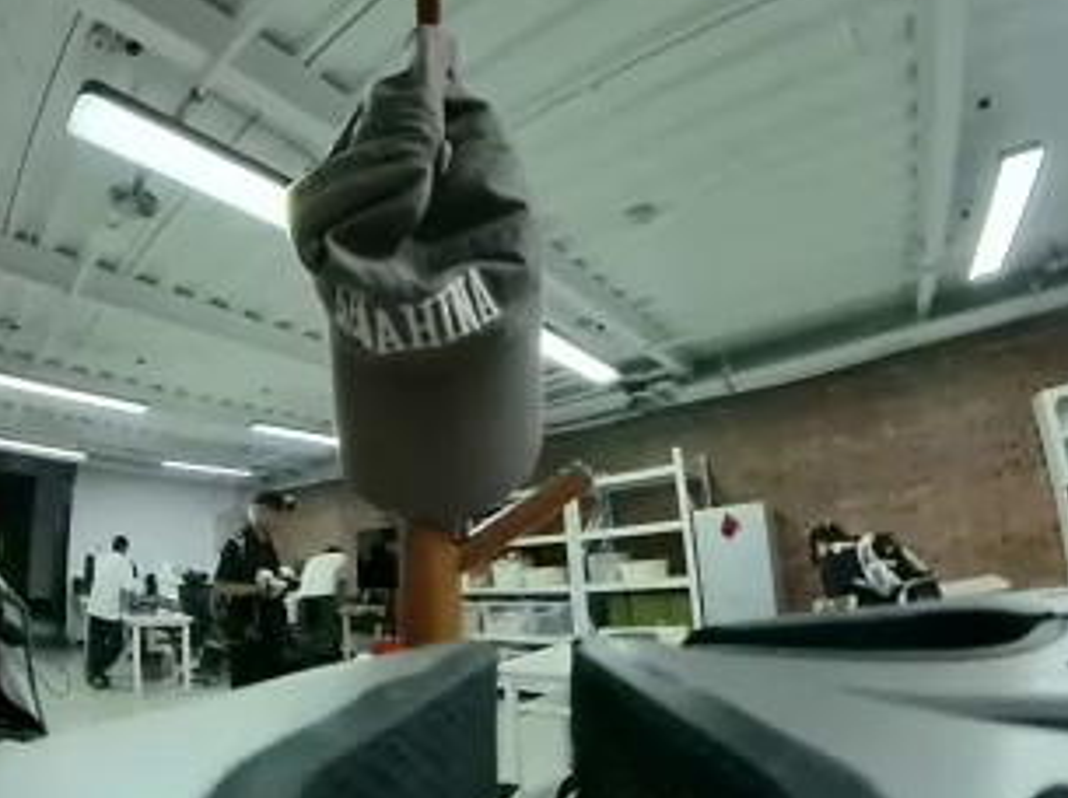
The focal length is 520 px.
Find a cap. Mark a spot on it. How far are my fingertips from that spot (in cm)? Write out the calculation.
Where the fingertips would meet: at (561, 637), depth ≈ 11.0 cm
Cap: at (411, 225), depth ≈ 21.9 cm
Forward = object depth - fingertip depth = 21.9 - 11.0 = 10.9 cm
Right of the fingertips ≈ -5.7 cm
Down from the fingertips ≈ -12.7 cm
Total distance = √(forward² + right² + down²) = √(10.9² + (-5.7)² + (-12.7)²) = 17.7 cm
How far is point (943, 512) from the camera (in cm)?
313.2
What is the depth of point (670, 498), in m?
4.03
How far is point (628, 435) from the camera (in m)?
4.50
